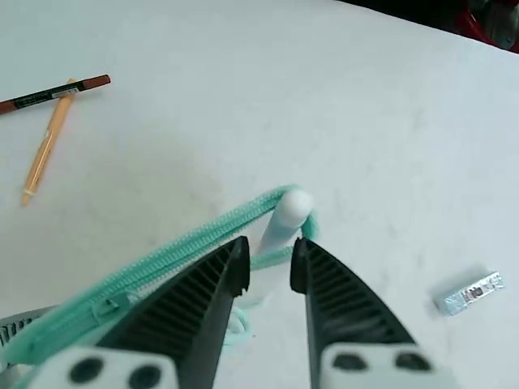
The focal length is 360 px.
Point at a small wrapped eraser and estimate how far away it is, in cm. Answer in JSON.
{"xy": [470, 292], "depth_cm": 33.5}
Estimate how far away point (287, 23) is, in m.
0.420
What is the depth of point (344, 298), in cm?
9.8
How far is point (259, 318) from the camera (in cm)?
32.8
